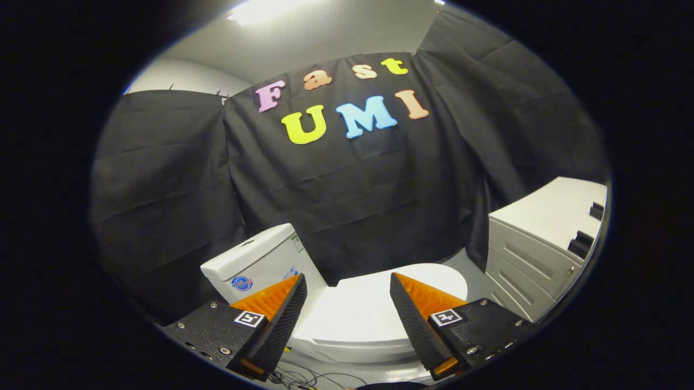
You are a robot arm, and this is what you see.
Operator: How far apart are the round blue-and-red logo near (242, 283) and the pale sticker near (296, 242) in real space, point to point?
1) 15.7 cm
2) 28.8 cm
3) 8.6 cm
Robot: 2
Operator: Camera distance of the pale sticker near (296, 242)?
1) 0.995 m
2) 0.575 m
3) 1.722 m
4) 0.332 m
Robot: 2
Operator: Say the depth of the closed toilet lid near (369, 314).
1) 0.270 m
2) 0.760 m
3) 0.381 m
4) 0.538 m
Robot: 3
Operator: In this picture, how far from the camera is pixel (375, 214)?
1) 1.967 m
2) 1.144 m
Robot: 2
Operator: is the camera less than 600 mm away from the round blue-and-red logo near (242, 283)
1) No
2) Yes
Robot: 2
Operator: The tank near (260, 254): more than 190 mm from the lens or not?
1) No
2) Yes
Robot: 2
